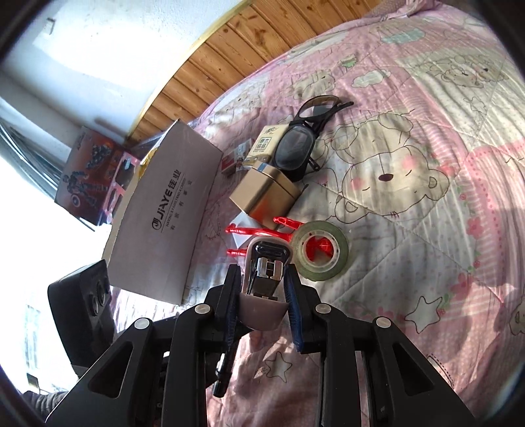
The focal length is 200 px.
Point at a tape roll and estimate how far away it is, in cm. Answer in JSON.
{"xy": [325, 266], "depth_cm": 15.1}
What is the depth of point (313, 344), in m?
0.066
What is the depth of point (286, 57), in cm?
44.6
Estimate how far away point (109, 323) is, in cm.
10.3
